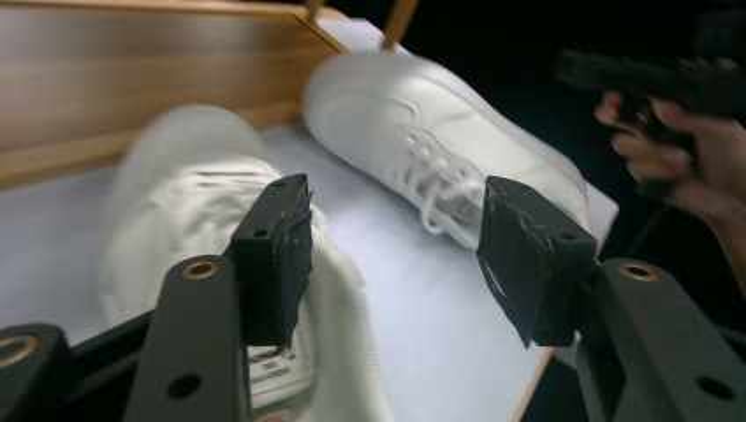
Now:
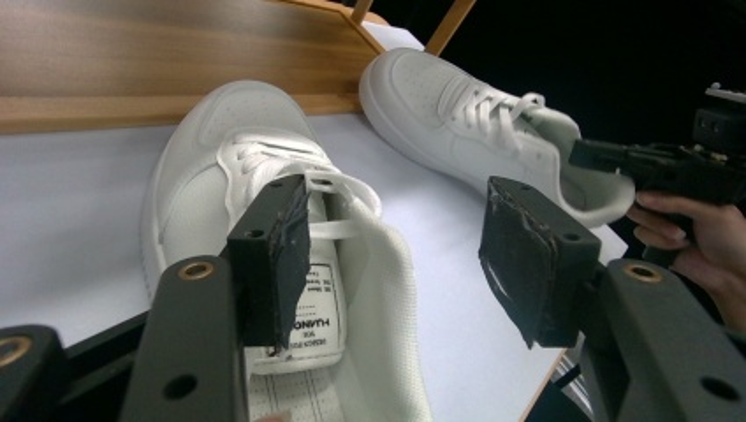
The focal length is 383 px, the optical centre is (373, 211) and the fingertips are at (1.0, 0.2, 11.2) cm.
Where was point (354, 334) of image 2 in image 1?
[322, 356]
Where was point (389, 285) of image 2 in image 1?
[340, 307]
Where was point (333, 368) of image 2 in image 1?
[306, 392]
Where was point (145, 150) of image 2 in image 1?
[91, 195]
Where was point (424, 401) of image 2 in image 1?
[392, 420]
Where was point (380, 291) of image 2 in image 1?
[334, 313]
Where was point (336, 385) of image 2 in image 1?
[313, 410]
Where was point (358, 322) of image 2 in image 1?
[323, 343]
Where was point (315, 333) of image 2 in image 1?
[277, 363]
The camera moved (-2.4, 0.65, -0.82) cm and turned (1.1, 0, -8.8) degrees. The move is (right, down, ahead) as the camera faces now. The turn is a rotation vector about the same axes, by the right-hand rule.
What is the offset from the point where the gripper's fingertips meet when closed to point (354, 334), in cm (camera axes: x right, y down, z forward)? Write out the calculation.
Match in image 1: (322, 356)
Lens distortion: small
Without the rotation = (322, 356) rotated by (-1.1, 0, 8.8) degrees = (299, 355)
Disparity in x = 299 - 354 = -55 px
Pixels from centre = 299 - 373 = -74 px
Depth = (focal length × move right - pixels from centre × move ahead) / disparity = (383 × (-2.4) - (-74) × (-0.82)) / (-55) = (-919.2 - 60.68) / (-55) = -979.88 / (-55) = 17.8 cm
Right of the camera = (x - centre x) × depth / focal length = (354 - 373) × 17.8 / 383 = -0.9 cm
Down from the camera = (y - centre y) × depth / focal length = (334 - 211) × 17.8 / 383 = 5.7 cm
Offset = (right, down, depth) - fingertips = (-0.9, 5.7, 17.8) - (1.0, 0.2, 11.2) = (-1.9, 5.5, 6.6) cm
Would the fingertips close on that exact spot? no
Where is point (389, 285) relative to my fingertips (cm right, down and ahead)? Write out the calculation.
Match in image 1: (340, 307)
Lens distortion: small
Without the rotation = (340, 307) rotated by (-1.1, 0, 8.8) degrees = (325, 309)
Disparity in x = 325 - 389 = -64 px
Pixels from centre = 325 - 373 = -48 px
Depth = (focal length × move right - pixels from centre × move ahead) / disparity = (383 × (-2.4) - (-48) × (-0.82)) / (-64) = (-919.2 - 39.36) / (-64) = -958.56 / (-64) = 15.0 cm
Right of the camera = (x - centre x) × depth / focal length = (389 - 373) × 15.0 / 383 = 0.6 cm
Down from the camera = (y - centre y) × depth / focal length = (285 - 211) × 15.0 / 383 = 2.9 cm
Offset = (right, down, depth) - fingertips = (0.6, 2.9, 15.0) - (1.0, 0.2, 11.2) = (-0.4, 2.7, 3.8) cm
Would the fingertips close on that exact spot? no
